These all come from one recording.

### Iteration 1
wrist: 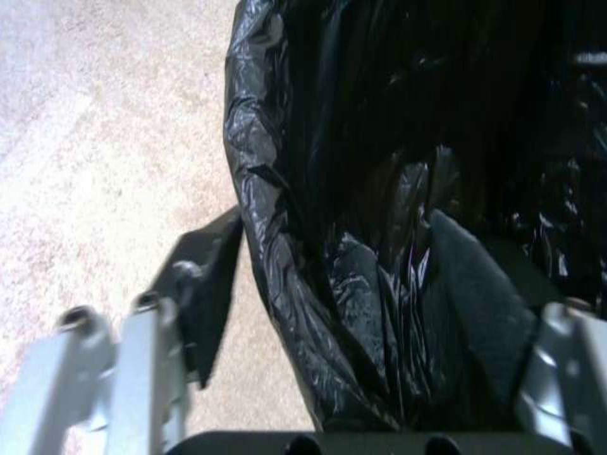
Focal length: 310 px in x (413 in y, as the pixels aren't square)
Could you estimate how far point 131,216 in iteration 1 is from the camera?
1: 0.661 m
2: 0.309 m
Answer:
2

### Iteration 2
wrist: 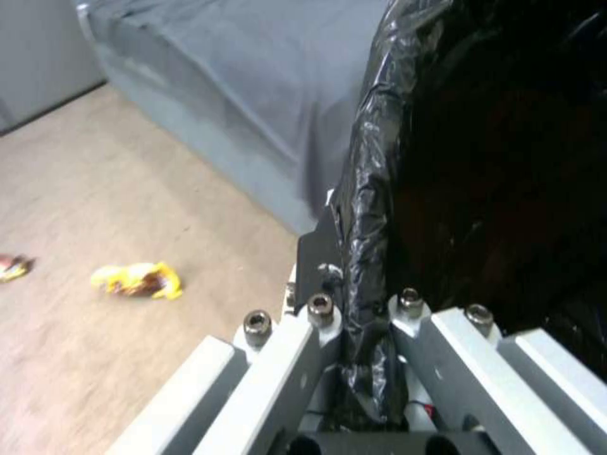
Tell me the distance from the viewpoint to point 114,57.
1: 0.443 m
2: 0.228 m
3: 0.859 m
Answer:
3
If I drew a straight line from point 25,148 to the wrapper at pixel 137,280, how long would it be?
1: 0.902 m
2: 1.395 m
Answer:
1
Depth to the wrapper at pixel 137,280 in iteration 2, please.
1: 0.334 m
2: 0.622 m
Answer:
2
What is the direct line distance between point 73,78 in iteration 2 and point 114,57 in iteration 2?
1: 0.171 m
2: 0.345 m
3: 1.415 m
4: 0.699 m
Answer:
4
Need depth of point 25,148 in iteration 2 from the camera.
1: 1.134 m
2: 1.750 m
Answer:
1
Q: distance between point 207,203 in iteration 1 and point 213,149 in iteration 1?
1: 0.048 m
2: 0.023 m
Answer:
1
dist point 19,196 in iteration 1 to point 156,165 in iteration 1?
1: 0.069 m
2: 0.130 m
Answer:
2
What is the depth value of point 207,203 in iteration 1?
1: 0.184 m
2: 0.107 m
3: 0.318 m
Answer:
3
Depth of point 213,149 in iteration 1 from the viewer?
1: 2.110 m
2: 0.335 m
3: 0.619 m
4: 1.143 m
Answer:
2
